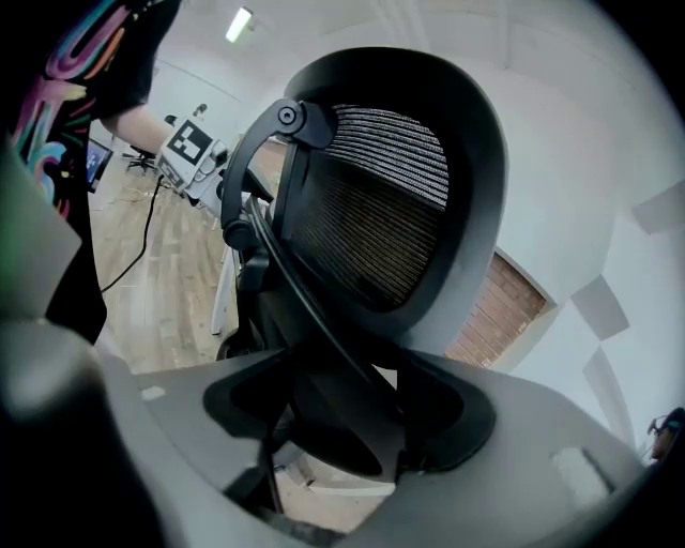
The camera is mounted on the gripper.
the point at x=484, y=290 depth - 718 millimetres
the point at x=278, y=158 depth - 1790 millimetres
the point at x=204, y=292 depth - 1045 millimetres
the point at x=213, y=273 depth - 1235 millimetres
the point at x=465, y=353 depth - 758 millimetres
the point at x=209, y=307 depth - 982 millimetres
